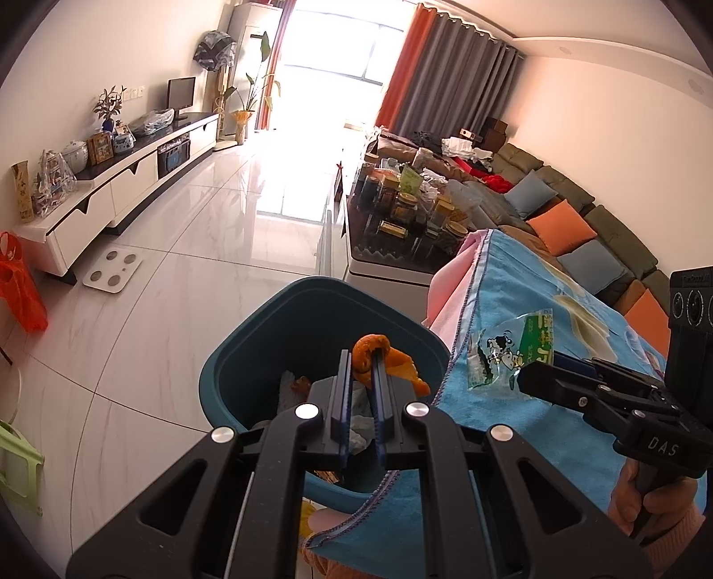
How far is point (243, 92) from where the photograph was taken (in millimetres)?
2178

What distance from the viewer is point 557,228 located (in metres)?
1.482

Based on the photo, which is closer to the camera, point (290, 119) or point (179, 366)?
point (179, 366)

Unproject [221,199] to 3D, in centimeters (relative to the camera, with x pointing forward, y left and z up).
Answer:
(155.3, 87.5, 55.1)

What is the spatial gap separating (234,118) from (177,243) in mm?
1994

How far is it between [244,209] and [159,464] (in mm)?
1447

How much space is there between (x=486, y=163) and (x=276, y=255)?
235.0 cm

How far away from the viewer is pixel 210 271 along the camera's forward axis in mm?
1082

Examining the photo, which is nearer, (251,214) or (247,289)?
(247,289)

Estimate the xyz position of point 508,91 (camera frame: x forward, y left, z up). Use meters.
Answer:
(2.422, -1.958, 2.484)

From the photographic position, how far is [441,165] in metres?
2.083

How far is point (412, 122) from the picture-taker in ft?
9.507

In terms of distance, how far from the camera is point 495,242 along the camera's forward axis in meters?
0.360

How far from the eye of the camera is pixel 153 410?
58.6 centimetres

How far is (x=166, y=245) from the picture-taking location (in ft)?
3.640

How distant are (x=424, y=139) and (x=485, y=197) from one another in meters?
1.150

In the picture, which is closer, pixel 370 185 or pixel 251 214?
pixel 370 185

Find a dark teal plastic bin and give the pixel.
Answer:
(276, 339)
